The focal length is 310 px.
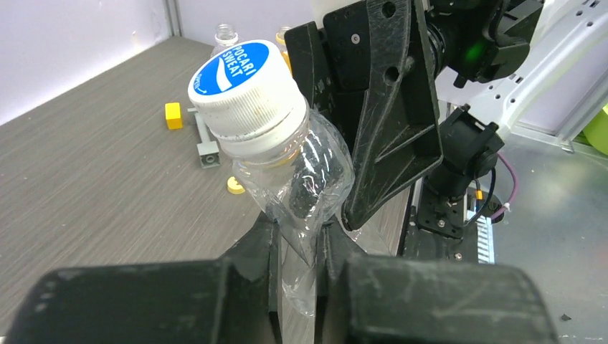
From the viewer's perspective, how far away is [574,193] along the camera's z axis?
1.860 ft

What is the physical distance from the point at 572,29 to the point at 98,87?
807 millimetres

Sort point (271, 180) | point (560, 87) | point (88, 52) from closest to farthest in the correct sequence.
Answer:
1. point (271, 180)
2. point (560, 87)
3. point (88, 52)

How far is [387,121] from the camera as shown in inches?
6.57

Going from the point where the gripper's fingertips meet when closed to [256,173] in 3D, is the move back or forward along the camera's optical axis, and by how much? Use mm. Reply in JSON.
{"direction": "back", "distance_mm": 40}

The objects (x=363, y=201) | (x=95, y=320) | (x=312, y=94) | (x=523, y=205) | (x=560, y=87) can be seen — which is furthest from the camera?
(x=560, y=87)

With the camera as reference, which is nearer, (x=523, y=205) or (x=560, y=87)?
(x=523, y=205)

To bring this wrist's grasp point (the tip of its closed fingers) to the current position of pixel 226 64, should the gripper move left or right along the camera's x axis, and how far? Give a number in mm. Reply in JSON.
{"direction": "left", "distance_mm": 20}

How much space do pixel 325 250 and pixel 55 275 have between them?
6.6cm

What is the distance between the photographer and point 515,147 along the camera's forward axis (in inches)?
25.47

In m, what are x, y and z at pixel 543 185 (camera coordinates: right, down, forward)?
(0.449, 0.023, 0.574)

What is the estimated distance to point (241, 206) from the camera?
1.550ft

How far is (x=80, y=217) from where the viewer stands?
430 millimetres

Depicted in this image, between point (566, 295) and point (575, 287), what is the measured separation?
2.5 centimetres

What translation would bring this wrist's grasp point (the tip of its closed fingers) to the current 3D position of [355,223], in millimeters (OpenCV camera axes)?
(29, 7, 5)

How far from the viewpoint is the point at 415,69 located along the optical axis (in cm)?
16.7

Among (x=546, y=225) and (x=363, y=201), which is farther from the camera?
(x=546, y=225)

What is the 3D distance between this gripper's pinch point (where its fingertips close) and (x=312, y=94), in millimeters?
77

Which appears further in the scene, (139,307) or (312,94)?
(312,94)

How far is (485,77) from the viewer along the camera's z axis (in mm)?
269

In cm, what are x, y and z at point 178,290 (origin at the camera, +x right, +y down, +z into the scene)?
(-1.3, 1.2, 3.2)

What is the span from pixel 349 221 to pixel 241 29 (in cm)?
78.5

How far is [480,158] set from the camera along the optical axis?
16.70 inches

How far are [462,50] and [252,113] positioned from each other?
23.9 cm

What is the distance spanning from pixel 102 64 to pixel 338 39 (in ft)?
2.391

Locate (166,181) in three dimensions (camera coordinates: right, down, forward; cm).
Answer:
(-21.8, 1.4, 49.1)

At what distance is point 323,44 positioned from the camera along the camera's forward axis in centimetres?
19.8
